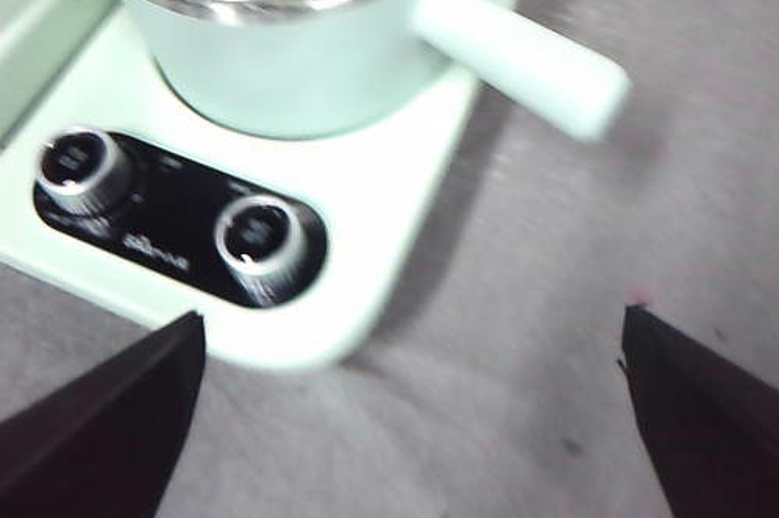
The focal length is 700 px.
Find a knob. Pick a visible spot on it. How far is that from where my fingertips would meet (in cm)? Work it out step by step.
Where the fingertips would meet: at (417, 332), depth ≈ 12.3 cm
Knob: at (85, 172), depth ≈ 28.7 cm
Forward = object depth - fingertip depth = 28.7 - 12.3 = 16.4 cm
Right of the fingertips ≈ -13.4 cm
Down from the fingertips ≈ -2.6 cm
Total distance = √(forward² + right² + down²) = √(16.4² + (-13.4)² + (-2.6)²) = 21.3 cm
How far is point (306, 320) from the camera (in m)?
0.276
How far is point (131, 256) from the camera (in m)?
0.290
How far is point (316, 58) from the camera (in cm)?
27.0
